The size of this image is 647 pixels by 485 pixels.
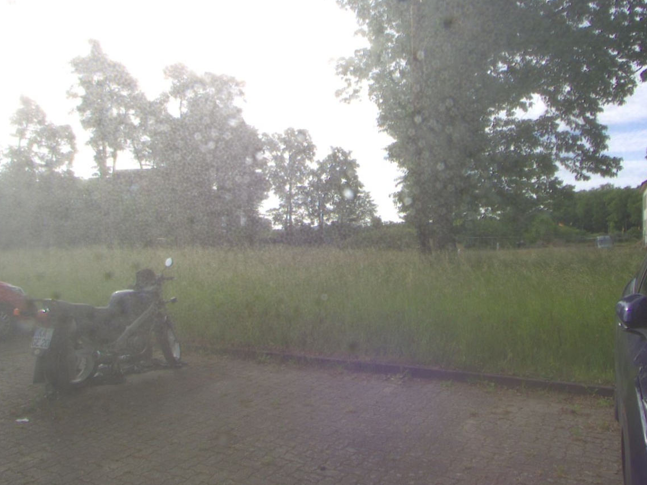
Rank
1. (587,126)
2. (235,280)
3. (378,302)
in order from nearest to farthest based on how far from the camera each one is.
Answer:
(378,302) < (235,280) < (587,126)

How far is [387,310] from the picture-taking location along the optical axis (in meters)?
7.52

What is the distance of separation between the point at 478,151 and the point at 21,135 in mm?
71390

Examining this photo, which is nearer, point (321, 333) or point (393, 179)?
point (321, 333)

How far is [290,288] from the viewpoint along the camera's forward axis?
26.6ft

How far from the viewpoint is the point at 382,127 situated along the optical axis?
1151 inches

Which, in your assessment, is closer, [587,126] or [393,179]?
[587,126]

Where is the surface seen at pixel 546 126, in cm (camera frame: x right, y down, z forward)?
(1048, -526, 2654)

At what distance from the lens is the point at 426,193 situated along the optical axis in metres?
21.4

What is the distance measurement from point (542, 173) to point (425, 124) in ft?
44.4

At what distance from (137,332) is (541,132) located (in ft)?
80.8

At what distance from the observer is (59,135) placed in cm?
7450

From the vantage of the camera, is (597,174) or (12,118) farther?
(12,118)

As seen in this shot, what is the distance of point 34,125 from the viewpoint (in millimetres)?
74603

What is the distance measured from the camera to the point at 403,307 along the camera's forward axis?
7977 mm

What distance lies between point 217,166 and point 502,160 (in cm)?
3762

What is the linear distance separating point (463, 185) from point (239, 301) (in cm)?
1514

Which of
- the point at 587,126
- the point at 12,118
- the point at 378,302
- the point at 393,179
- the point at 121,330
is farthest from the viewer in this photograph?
the point at 12,118

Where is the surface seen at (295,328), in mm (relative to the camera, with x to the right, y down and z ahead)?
(-393, 1129, 7569)

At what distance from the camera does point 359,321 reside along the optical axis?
24.1 ft

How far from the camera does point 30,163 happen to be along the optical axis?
75011mm

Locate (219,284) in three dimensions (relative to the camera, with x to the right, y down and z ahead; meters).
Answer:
(-1.62, 0.64, 8.59)

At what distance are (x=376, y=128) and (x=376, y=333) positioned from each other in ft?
75.7
